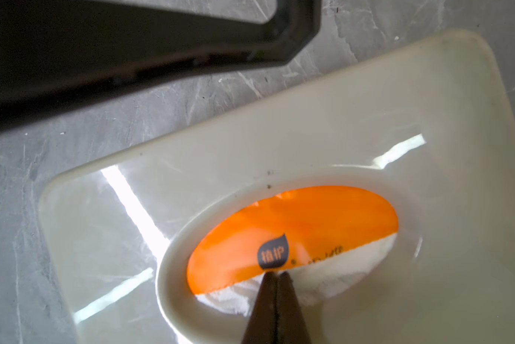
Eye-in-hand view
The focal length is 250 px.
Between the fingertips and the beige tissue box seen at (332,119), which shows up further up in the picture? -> the beige tissue box seen at (332,119)
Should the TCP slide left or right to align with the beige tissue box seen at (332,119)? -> right
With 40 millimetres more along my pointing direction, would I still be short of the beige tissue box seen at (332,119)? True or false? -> false
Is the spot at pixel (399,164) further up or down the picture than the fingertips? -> up
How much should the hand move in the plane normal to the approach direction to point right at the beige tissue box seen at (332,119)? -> 22 millimetres to the right / 53 millimetres up
